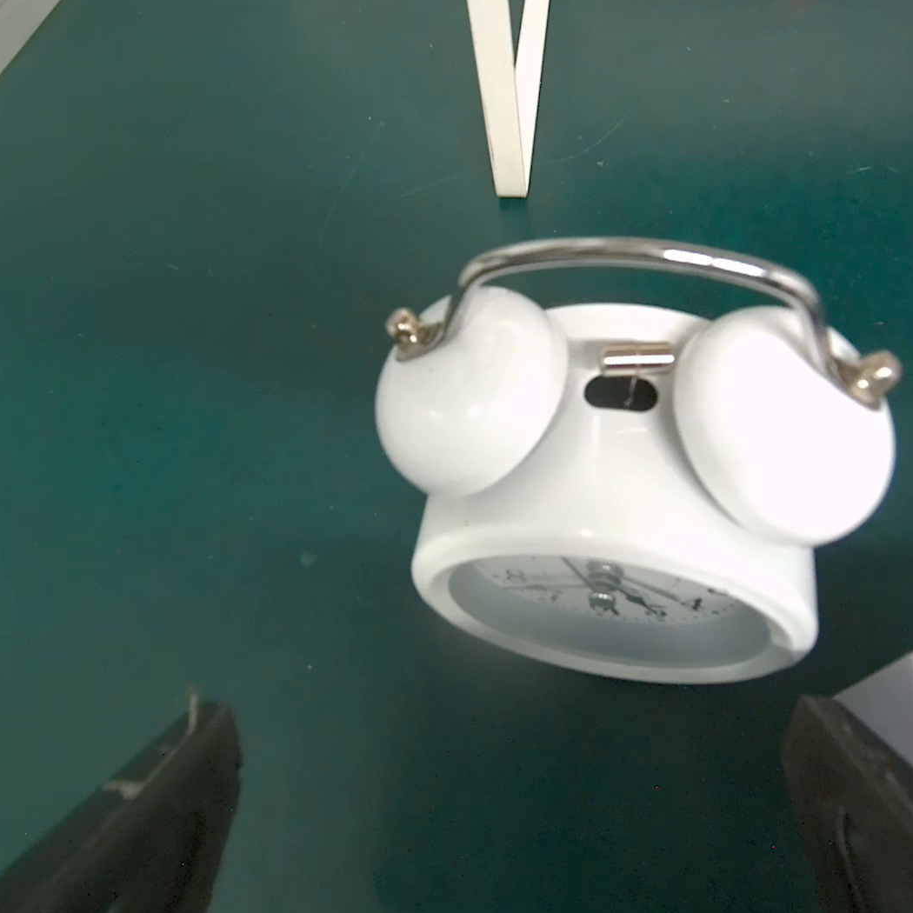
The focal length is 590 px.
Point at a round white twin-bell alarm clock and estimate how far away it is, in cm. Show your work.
Pixel: (637, 453)
Edges: (376, 417), (882, 496)
Apparent size = √((882 − 376)² + (496 − 417)²) = 512 px
Physical size ≈ 8.5 cm
Distance from the camera = focal length × physical size / apparent size = 590 × 8.5 / 512 = 9.8 cm
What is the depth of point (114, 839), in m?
0.062
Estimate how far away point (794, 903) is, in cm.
13.9
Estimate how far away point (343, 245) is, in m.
0.247
